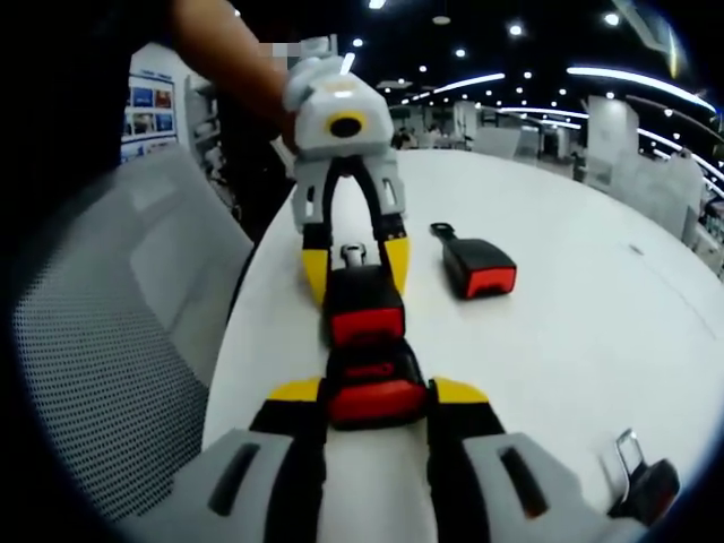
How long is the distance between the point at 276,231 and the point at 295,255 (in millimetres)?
107

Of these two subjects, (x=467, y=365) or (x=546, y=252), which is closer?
(x=467, y=365)

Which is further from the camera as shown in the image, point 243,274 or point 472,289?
point 243,274

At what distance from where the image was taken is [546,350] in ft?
0.424

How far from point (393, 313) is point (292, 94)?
17.9 cm

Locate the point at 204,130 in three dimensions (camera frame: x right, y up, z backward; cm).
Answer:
(-158.6, 142.4, -155.3)

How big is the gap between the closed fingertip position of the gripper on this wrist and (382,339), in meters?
0.028

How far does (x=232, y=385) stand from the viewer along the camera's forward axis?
0.430 ft

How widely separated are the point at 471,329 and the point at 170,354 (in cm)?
22.6

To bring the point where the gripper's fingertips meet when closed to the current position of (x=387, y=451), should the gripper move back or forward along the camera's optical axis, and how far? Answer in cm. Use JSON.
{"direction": "back", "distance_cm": 3.0}

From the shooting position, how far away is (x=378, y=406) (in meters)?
0.099

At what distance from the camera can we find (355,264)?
0.236m

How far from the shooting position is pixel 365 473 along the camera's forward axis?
8.6 cm

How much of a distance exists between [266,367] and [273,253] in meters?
0.178

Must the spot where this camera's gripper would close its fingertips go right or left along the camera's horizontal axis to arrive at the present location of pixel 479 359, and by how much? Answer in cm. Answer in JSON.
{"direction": "right", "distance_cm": 6.6}

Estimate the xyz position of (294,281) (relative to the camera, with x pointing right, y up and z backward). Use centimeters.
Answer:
(-7.4, -0.2, -23.1)

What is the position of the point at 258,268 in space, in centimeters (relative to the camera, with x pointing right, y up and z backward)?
(-13.0, 1.2, -26.0)

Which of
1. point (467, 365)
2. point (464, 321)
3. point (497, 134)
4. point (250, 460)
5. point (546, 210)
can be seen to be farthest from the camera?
point (497, 134)

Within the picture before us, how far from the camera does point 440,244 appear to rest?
0.883ft

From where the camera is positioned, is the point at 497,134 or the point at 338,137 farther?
the point at 497,134

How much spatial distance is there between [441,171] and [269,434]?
2.666 feet

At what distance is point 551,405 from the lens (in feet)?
0.313

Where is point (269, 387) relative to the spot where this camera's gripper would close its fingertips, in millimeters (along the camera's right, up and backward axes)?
(-67, -7, -5)

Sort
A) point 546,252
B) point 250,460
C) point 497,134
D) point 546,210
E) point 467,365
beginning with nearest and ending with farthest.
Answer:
point 250,460, point 467,365, point 546,252, point 546,210, point 497,134

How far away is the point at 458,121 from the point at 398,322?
638.8cm

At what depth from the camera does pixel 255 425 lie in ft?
0.215

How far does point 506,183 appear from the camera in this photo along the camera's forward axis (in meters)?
0.554
